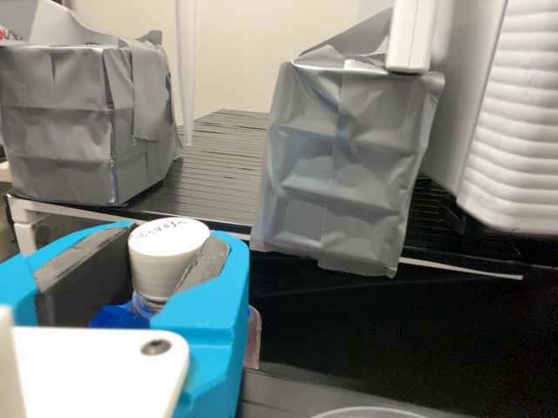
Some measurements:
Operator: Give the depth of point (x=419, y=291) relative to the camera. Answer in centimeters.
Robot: 48.5 centimeters
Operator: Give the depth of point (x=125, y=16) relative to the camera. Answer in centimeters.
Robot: 78.3 centimeters
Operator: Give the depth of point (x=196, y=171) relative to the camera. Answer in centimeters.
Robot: 38.6 centimeters
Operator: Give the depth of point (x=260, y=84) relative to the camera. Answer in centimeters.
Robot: 76.5 centimeters
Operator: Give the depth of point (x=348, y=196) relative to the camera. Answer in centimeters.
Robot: 22.4 centimeters
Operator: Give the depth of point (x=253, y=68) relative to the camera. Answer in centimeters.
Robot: 75.8 centimeters
